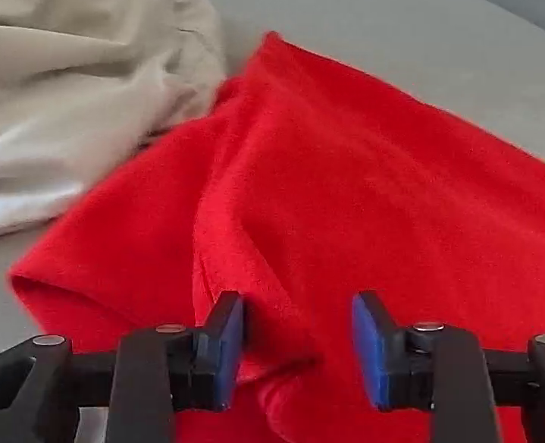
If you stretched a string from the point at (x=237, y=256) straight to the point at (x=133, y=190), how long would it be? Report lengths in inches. 2.2 inches
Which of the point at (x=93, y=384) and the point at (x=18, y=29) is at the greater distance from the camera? The point at (x=18, y=29)
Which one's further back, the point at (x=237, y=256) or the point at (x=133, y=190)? The point at (x=133, y=190)
